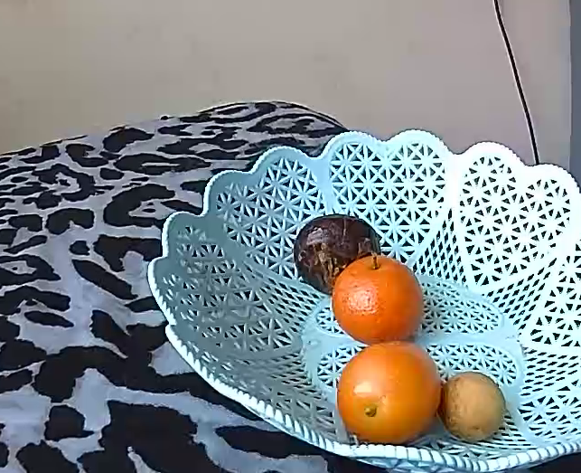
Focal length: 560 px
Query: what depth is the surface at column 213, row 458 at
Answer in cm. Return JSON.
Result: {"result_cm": 19.1}
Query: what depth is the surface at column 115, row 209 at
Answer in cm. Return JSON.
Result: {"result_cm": 37.9}
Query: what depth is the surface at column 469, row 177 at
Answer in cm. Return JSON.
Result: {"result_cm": 30.0}
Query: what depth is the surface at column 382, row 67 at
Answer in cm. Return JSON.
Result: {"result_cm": 106.4}
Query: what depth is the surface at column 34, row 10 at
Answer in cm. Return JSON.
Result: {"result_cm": 91.0}
